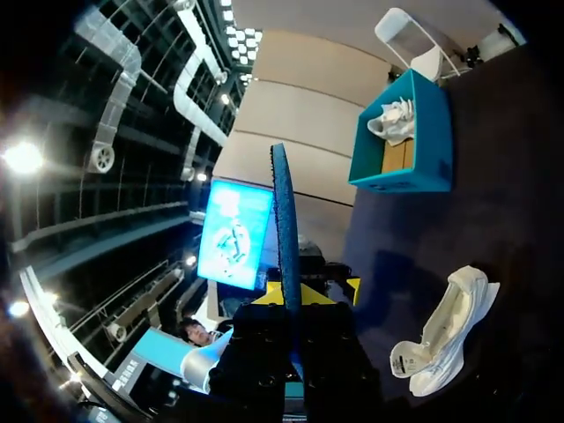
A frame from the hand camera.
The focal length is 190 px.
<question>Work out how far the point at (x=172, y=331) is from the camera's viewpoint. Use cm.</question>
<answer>Roughly 395.6cm from the viewpoint.</answer>
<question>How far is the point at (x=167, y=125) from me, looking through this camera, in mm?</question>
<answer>Close to 3589mm.</answer>
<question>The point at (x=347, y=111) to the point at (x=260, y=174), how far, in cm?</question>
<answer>About 143.7cm, straight-line.</answer>
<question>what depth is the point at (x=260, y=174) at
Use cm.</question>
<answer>191.4cm from the camera.</answer>
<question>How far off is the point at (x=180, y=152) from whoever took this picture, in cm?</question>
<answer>442.1cm from the camera.</answer>
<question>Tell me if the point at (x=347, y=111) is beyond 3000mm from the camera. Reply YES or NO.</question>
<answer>NO</answer>
